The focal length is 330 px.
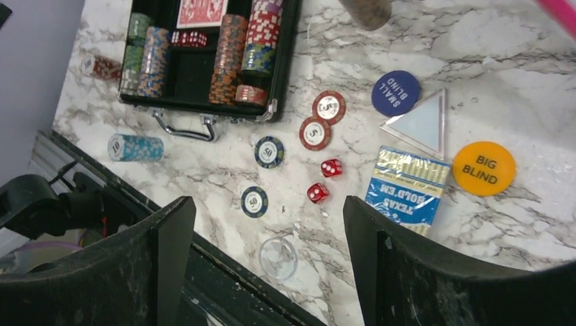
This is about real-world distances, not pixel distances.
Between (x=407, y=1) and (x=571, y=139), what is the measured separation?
0.20m

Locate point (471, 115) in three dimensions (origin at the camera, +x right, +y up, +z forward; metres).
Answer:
(0.170, 0.044, 0.306)

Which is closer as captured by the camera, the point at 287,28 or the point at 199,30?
the point at 287,28

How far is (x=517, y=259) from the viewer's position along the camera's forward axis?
283mm

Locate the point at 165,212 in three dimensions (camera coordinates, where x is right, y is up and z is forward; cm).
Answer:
(-4.4, -1.8, 11.8)

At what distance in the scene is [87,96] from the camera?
627 mm

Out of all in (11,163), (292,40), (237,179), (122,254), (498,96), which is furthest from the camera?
(11,163)

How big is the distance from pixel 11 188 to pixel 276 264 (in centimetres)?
39.7

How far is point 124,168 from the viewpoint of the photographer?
557 mm

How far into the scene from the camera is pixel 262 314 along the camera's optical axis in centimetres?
40.4

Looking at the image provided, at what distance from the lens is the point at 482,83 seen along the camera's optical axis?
0.994 feet

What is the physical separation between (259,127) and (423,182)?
210mm

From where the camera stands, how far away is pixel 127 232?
99 mm

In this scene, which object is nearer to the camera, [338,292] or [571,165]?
[571,165]

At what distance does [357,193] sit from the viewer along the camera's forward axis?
13.98 inches

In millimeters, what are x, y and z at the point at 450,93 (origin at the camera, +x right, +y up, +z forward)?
(155, 67, 315)

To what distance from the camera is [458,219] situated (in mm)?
306

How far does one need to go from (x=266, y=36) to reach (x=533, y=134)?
0.28 metres

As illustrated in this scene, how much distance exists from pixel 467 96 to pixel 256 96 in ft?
0.70

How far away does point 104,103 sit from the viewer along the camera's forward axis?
1.957ft

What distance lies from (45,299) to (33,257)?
824 mm

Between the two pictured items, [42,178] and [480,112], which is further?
[42,178]

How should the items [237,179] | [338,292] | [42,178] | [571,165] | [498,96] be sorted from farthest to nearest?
[42,178], [237,179], [338,292], [498,96], [571,165]
